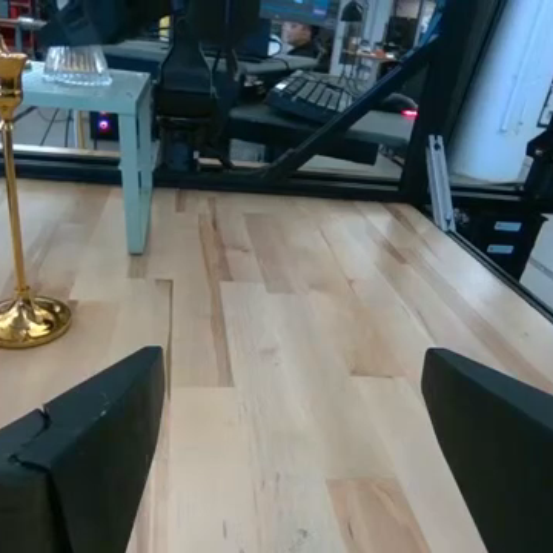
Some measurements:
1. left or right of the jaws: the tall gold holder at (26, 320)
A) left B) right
A
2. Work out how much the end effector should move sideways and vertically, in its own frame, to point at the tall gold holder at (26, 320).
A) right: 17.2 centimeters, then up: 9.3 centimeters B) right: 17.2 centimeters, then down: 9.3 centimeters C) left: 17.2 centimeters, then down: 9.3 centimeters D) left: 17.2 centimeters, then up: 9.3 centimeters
C
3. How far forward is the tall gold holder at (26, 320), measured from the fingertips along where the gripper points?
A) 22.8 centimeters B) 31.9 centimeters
A
